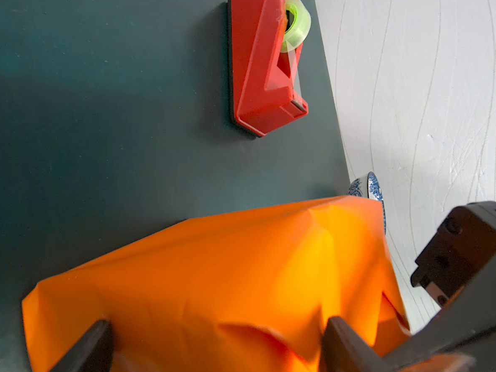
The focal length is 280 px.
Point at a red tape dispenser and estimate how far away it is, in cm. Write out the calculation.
Position in the image: (271, 21)
Edge pixels: (230, 52), (300, 51)
Apparent span = √((300 - 230)² + (52 - 51)²) = 70 px
Physical span ≈ 7.5 cm
Depth = focal length × physical span / apparent span = 280 × 7.5 / 70 = 30.0 cm
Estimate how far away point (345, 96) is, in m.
0.635
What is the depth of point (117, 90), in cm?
19.7
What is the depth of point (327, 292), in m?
0.096
